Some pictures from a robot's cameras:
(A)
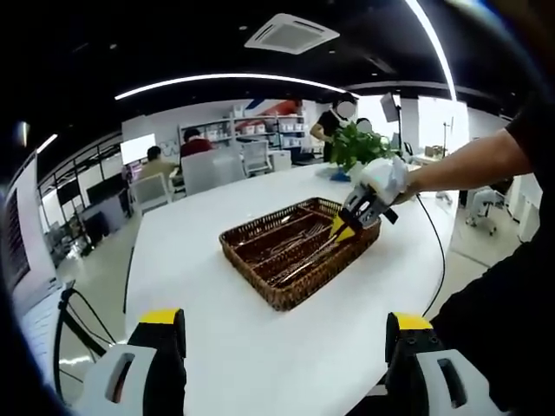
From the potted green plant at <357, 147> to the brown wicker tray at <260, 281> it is 76.2 cm.
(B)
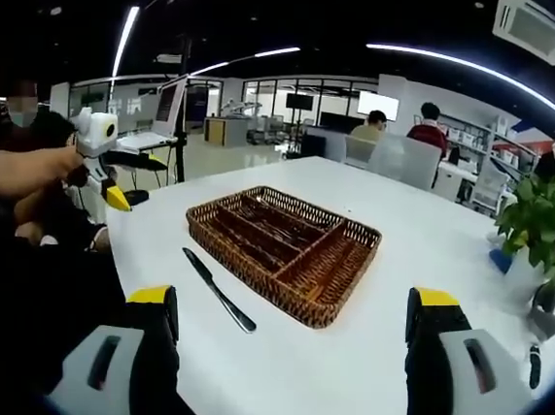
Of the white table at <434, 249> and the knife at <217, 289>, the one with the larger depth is the white table.
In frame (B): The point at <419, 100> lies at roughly 341.5 cm from the camera.
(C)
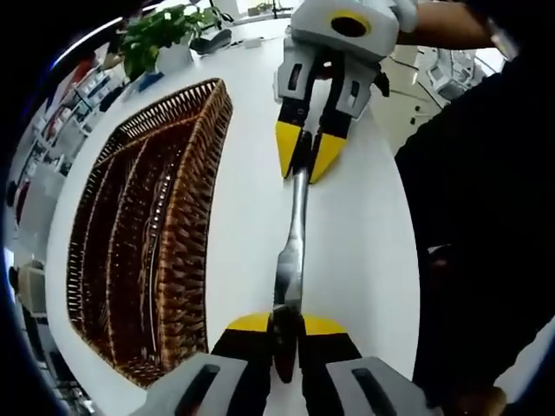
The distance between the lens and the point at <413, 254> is 13.3 cm.
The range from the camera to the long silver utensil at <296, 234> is 14.4 cm.
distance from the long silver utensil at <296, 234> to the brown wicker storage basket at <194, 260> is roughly 8.5 cm
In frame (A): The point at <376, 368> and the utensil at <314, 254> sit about 27.6 cm from each other.
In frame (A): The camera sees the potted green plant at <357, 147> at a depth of 76.7 cm.
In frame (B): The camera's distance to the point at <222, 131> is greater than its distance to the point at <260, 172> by 375.9 cm.
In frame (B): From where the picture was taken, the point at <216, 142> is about 485.3 cm away.
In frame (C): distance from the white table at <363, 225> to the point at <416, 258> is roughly 5.9 cm
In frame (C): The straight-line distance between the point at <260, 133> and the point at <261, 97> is 8.7 cm.
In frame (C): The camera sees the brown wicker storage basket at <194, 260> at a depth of 13.1 cm.
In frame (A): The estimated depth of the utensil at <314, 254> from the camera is 40.6 cm.
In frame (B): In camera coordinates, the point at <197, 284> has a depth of 30.5 cm.
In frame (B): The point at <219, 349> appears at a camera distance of 20.8 cm.
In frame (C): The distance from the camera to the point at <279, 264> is 13.2 cm.
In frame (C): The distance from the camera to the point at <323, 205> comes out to 15.5 cm.
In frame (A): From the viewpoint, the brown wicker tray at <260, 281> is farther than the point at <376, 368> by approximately 11.9 cm.
